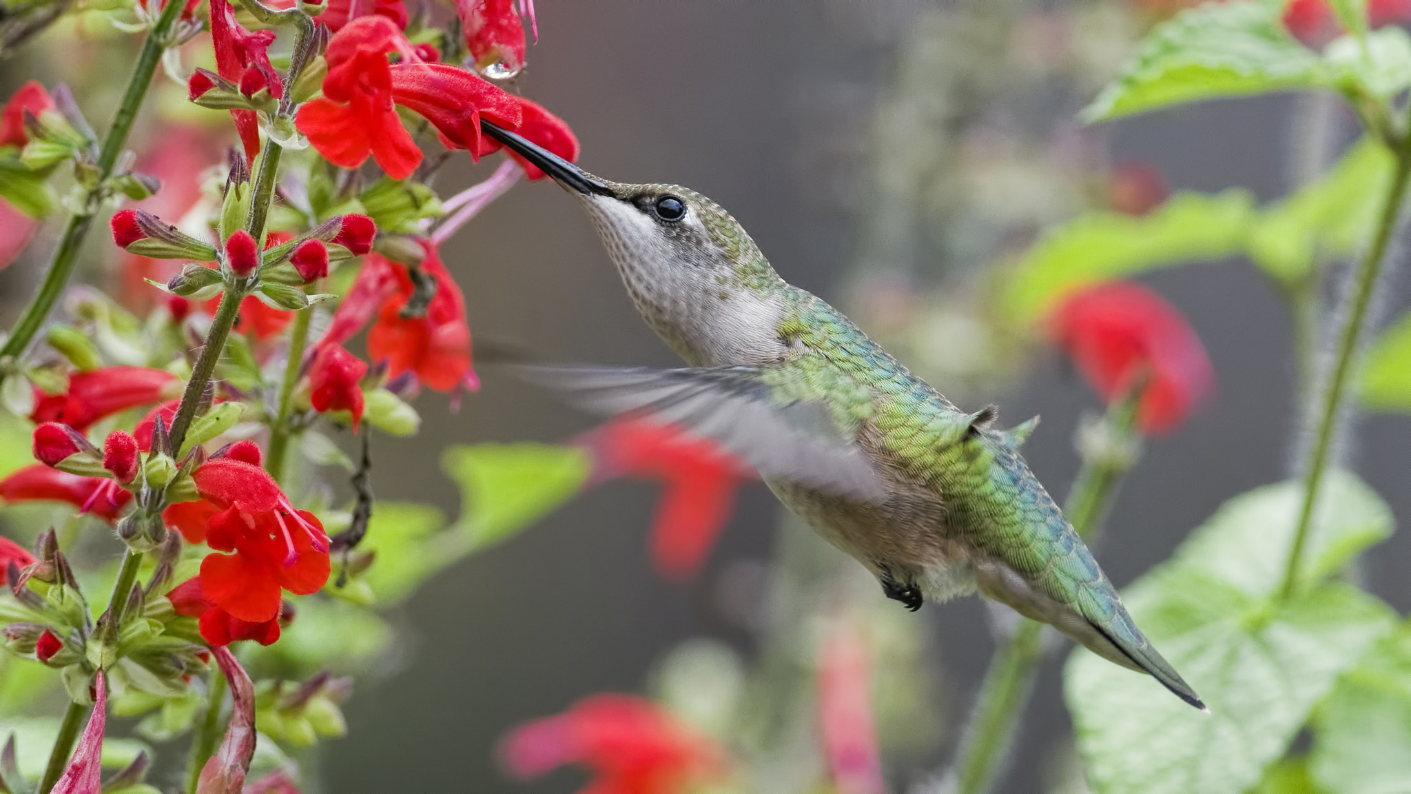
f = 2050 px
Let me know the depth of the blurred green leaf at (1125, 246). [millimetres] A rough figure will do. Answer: 275
